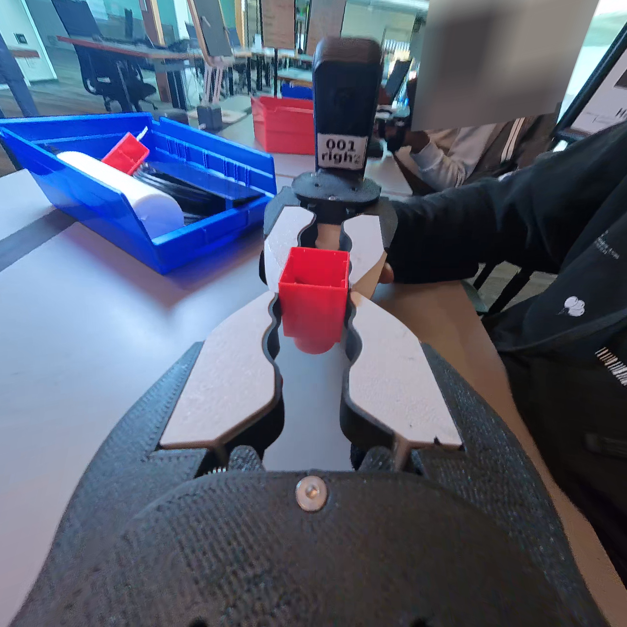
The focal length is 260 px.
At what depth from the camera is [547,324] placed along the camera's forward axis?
0.881 ft

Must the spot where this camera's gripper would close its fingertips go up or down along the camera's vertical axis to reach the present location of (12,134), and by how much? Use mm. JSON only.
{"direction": "up", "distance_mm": 199}

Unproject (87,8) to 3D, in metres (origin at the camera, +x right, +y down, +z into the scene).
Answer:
(-2.106, -2.835, 2.449)

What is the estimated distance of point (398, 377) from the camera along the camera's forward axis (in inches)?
3.14

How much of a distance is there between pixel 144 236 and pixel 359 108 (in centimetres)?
23.0

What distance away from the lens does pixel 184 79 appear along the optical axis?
12.270ft

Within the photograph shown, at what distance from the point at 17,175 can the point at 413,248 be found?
67.1cm

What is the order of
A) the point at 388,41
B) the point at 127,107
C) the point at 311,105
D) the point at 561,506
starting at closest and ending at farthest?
the point at 561,506 → the point at 311,105 → the point at 127,107 → the point at 388,41

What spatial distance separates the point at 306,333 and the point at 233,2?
778.3 cm

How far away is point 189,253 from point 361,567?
0.344 metres

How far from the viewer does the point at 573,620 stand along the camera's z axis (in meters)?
0.039

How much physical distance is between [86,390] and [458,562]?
26.8 centimetres

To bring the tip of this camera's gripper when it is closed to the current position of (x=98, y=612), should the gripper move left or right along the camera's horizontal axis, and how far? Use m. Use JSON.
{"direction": "left", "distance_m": 0.030}

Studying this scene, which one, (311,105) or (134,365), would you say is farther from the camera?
(311,105)

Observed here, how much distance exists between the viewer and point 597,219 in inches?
10.75

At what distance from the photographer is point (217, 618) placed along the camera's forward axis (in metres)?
0.037

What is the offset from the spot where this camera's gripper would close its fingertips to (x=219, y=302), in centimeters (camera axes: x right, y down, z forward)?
(-10.7, -0.3, 15.6)

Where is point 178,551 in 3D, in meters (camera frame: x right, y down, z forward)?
(-0.022, 0.038, 0.043)

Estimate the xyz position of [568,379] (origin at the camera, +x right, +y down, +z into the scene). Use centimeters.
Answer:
(21.9, 5.7, 22.6)

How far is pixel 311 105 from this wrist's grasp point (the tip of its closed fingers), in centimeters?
95.5

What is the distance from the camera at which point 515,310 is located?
0.333 meters

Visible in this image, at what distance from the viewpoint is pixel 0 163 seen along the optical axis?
205.7 cm

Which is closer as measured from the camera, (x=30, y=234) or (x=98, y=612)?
(x=98, y=612)

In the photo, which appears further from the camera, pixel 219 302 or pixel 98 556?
pixel 219 302

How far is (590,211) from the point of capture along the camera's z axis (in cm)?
28.6

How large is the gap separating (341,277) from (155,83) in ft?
19.248

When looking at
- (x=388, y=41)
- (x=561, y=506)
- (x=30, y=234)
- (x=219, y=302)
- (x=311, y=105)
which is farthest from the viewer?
(x=388, y=41)
